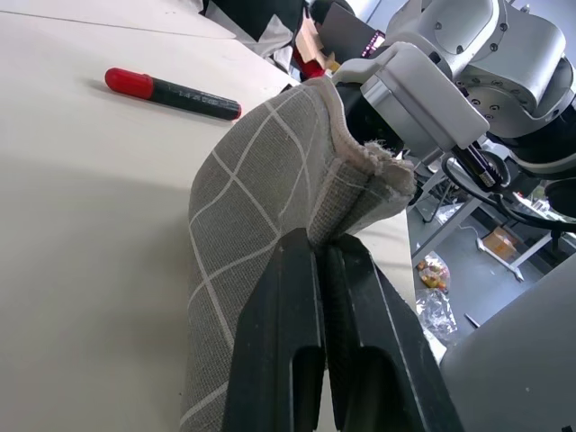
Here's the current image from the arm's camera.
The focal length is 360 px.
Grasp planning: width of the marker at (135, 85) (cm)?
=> 2.0 cm
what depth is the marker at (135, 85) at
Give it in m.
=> 0.280 m
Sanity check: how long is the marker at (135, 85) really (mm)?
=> 125 mm
